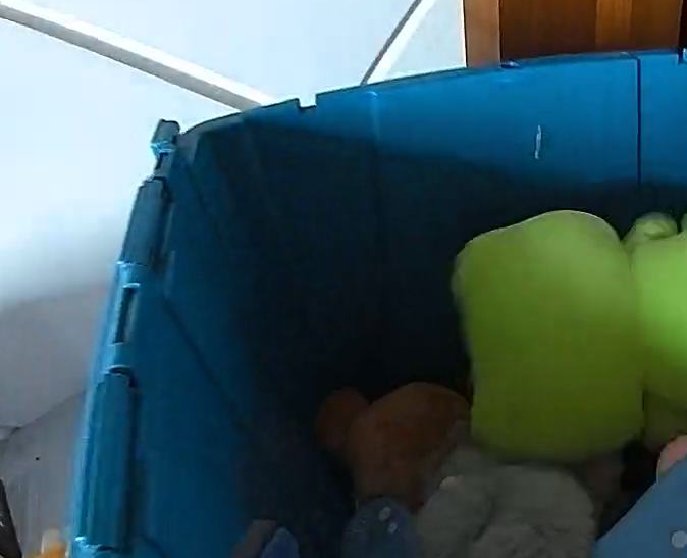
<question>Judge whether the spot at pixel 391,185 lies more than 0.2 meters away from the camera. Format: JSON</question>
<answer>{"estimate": true}</answer>
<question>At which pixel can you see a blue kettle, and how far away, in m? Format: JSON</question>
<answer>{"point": null, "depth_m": null}</answer>
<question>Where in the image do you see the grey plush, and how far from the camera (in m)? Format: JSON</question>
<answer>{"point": [511, 524], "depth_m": 0.257}</answer>
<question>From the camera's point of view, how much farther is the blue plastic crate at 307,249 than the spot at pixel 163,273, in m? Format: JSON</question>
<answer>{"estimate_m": 0.138}</answer>
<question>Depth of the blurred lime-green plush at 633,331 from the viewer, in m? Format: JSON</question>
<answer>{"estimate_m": 0.273}</answer>
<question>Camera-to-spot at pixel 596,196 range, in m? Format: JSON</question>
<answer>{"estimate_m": 0.380}</answer>
